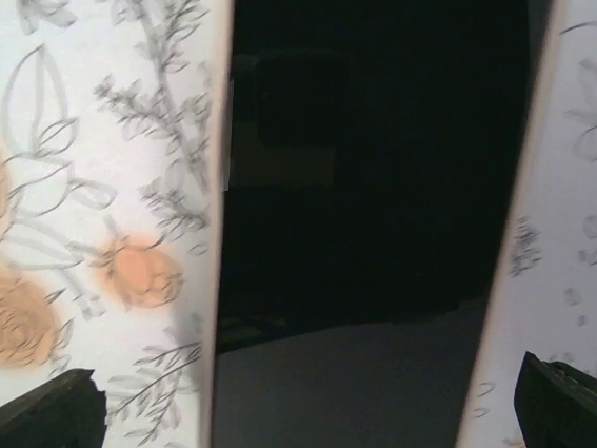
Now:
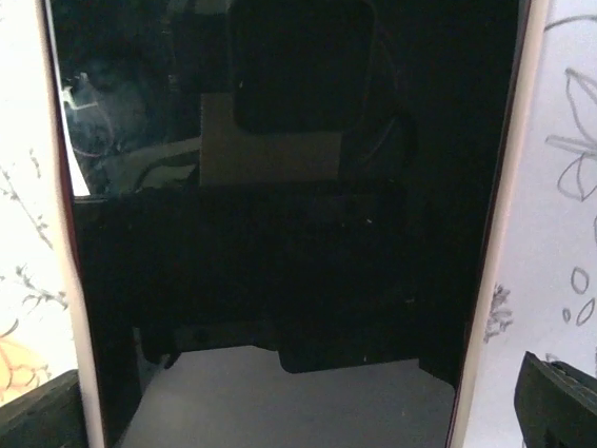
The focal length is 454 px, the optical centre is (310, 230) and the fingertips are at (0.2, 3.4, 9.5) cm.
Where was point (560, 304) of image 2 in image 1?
[577, 246]
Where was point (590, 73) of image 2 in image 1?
[596, 64]
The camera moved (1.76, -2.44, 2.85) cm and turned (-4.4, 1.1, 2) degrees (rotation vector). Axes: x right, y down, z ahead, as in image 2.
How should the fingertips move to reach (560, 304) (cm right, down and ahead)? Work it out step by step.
Match in image 1: (577, 246)
Lens distortion: small
Corrected for the turn = (577, 246) rotated by (4.4, -1.1, -2) degrees = (565, 202)
Shift in y = 202 - 304 = -102 px
Pixels from centre = 202 - 230 = -28 px
Depth = (focal length * move down - pixels from centre * move ahead) / shift = (454 * (-2.44) - (-28) * 2.85) / (-102) = (-1107.76 - (-79.8)) / (-102) = -1027.96 / (-102) = 10.1 cm
Right of the camera = (x - centre x) * depth / focal length = (560 - 310) * 10.1 / 454 = 5.6 cm
Down from the camera = (y - centre y) * depth / focal length = (304 - 230) * 10.1 / 454 = 1.6 cm
From the fingertips = (right, down, depth) - fingertips = (5.6, 1.6, 10.1) - (0.2, 3.4, 9.5) = (5.4, -1.8, 0.6) cm
If I closed now, would that point be between the fingertips? no
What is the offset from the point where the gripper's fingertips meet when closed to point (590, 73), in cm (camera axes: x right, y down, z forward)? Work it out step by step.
Match in image 1: (596, 64)
Lens distortion: small
Corrected for the turn = (596, 64) rotated by (4.4, -1.1, -2) degrees = (586, 15)
Shift in y = 15 - 73 = -58 px
Pixels from centre = 15 - 230 = -215 px
Depth = (focal length * move down - pixels from centre * move ahead) / shift = (454 * (-2.44) - (-215) * 2.85) / (-58) = (-1107.76 - (-612.75)) / (-58) = -495.01 / (-58) = 8.5 cm
Right of the camera = (x - centre x) * depth / focal length = (590 - 310) * 8.5 / 454 = 5.2 cm
Down from the camera = (y - centre y) * depth / focal length = (73 - 230) * 8.5 / 454 = -2.9 cm
From the fingertips = (right, down, depth) - fingertips = (5.2, -2.9, 8.5) - (0.2, 3.4, 9.5) = (5.0, -6.3, -1.0) cm
If I closed now, would that point be between the fingertips? no
